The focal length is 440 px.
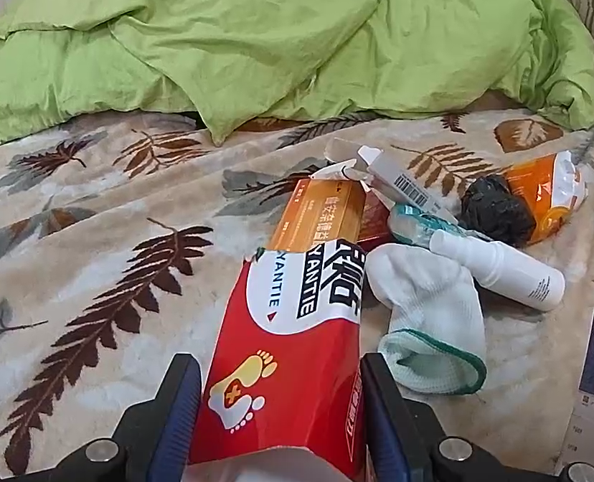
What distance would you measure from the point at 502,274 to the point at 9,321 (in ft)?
1.061

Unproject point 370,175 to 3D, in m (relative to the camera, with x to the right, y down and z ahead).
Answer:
(0.046, -0.041, 0.272)

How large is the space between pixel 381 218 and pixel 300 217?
0.065 metres

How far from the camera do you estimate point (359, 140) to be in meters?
0.516

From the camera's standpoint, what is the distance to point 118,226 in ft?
1.154

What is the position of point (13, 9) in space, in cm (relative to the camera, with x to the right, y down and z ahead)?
(-50.9, -42.6, 59.8)

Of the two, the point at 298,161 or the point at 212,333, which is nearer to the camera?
the point at 212,333

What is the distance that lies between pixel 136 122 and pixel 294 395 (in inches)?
22.23

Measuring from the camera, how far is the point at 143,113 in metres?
0.583

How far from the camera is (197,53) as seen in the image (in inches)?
20.46

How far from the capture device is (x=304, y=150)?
0.487 meters

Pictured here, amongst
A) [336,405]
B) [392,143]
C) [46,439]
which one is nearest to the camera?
[336,405]

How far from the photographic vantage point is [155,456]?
74 mm

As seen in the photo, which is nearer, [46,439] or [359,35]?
[46,439]

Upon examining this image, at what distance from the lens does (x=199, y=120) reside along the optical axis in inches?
22.63

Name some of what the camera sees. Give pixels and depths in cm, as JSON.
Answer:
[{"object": "white spray bottle", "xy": [504, 268], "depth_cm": 23.9}, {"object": "green duvet", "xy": [282, 39], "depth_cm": 53.3}, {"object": "white sock", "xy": [432, 325], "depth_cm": 21.7}]

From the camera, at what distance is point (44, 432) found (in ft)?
0.606

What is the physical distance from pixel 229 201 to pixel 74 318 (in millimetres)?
177
